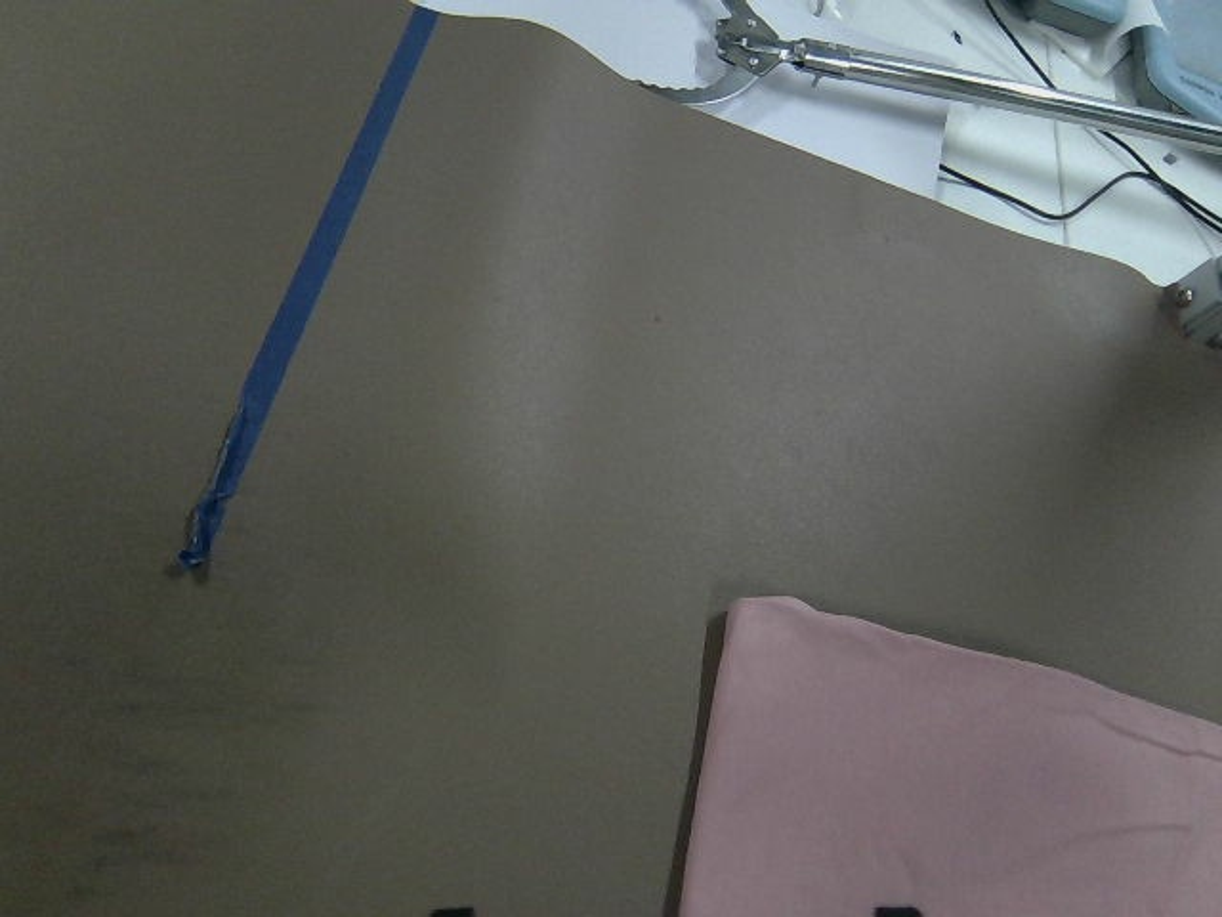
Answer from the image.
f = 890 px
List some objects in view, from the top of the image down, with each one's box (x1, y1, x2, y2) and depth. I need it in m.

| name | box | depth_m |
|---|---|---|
| blue tape strip | [178, 8, 437, 569] | 0.280 |
| metal rod | [785, 38, 1222, 153] | 0.558 |
| pink cloth | [682, 598, 1222, 917] | 0.282 |

